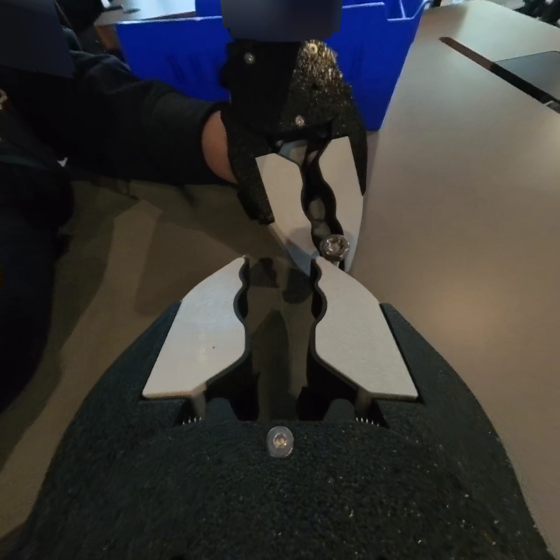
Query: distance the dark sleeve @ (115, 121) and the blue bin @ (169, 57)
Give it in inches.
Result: about 3.4 inches
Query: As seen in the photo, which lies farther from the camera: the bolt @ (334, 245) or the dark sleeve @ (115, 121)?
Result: the dark sleeve
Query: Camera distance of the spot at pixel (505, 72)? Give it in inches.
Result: about 12.9 inches
